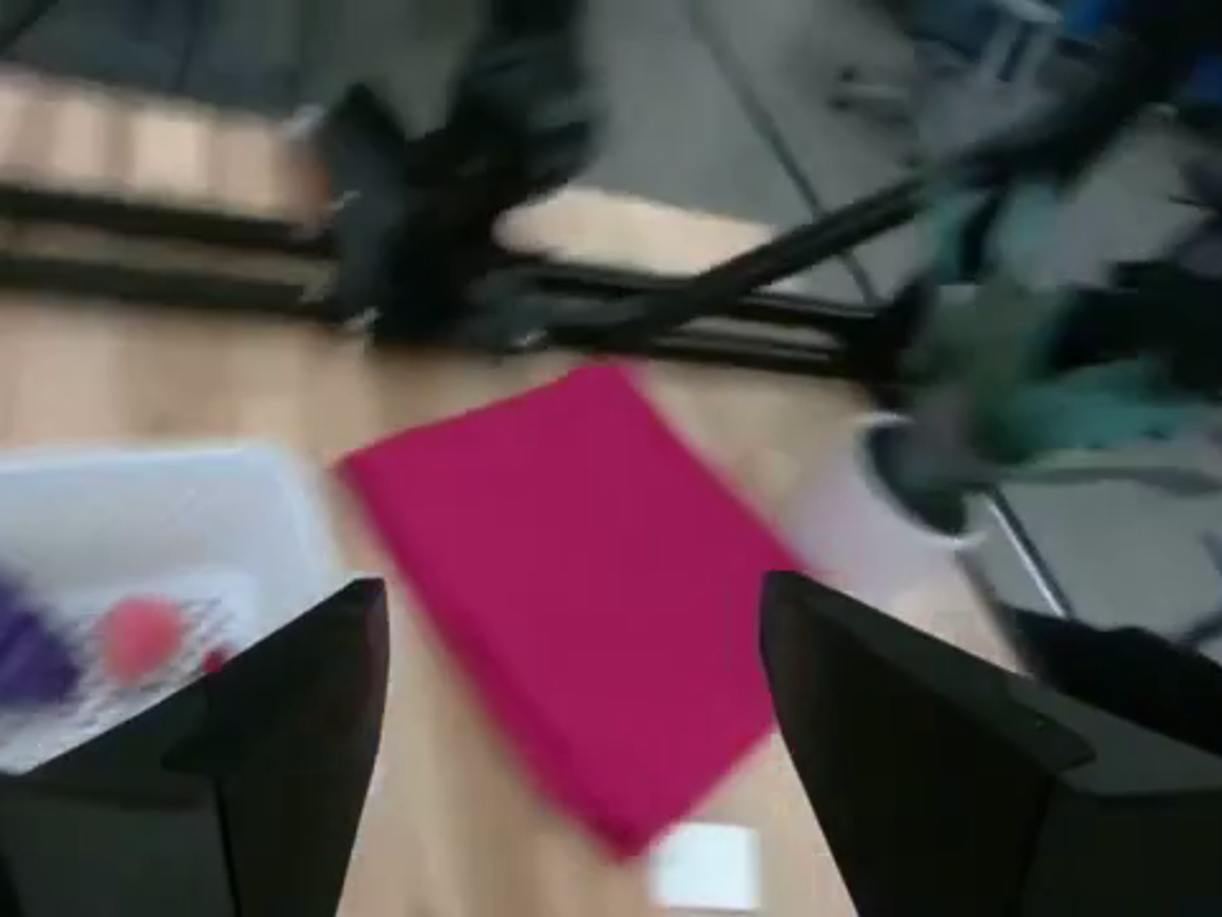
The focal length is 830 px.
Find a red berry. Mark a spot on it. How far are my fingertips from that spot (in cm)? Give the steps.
Where the fingertips would meet: pixel (571, 611), depth ≈ 11.0 cm
Red berry: pixel (141, 635), depth ≈ 32.1 cm
Ahead = object depth − fingertip depth = 32.1 − 11.0 = 21.1 cm
Right of the fingertips ≈ -14.8 cm
Down from the fingertips ≈ 4.7 cm
Total distance = √(ahead² + right² + down²) = √(21.1² + (-14.8)² + 4.7²) = 26.2 cm
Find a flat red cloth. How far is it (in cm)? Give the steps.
Location: (579, 587)
Edge pixels: (490, 407), (728, 771)
Apparent span = √((728 − 490)² + (771 − 407)²) = 435 px
Actual span ≈ 23.1 cm
Depth = focal length × actual span / apparent span = 830 × 23.1 / 435 = 44.1 cm
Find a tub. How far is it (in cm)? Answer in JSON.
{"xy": [204, 497], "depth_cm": 32.8}
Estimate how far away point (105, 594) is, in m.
0.345
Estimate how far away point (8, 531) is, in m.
0.302
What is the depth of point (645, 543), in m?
0.464
